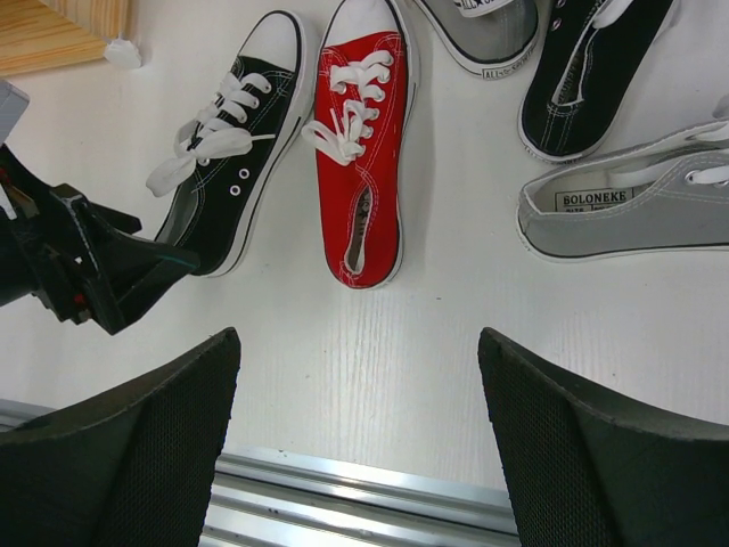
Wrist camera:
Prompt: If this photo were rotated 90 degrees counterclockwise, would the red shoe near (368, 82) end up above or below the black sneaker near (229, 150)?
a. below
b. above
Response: b

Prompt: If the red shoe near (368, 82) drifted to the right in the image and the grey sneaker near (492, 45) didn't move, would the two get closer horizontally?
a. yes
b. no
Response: a

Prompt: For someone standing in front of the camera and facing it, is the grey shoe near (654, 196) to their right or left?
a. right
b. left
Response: b

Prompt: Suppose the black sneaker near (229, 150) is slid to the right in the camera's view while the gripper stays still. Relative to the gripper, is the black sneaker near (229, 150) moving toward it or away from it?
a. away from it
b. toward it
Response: b

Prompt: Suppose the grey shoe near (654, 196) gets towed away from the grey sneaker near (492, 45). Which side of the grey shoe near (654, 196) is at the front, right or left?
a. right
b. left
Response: a

